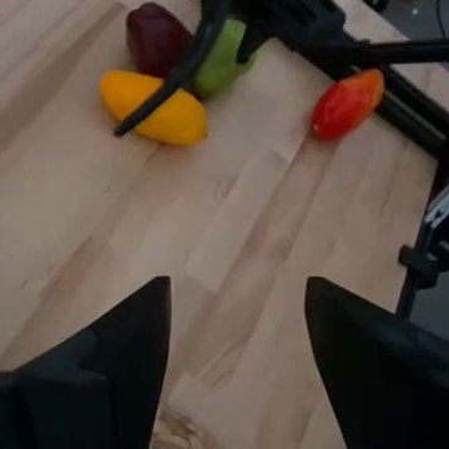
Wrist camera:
Gripper aimed at the pear at (221, 70), within 30 millimetres?
No
Ignoring left-right and up-down, how far ahead of the fingers along the gripper's axis is the pear at (221, 70) in millimeters? Roughly is fine.
377
